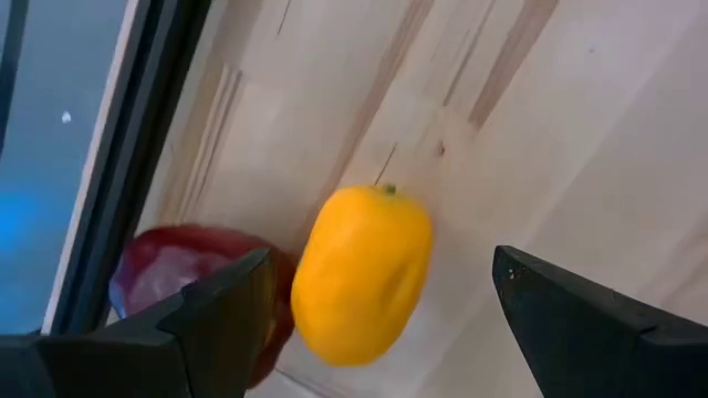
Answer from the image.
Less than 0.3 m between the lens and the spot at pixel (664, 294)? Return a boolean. true
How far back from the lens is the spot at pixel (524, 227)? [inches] 6.1 in or so.
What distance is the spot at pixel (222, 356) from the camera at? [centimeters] 7.3 cm.
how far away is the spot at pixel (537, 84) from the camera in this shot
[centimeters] It's roughly 14.3 cm from the lens.
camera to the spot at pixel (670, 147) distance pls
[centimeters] I'd estimate 13.6 cm.
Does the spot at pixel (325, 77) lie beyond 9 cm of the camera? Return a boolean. true
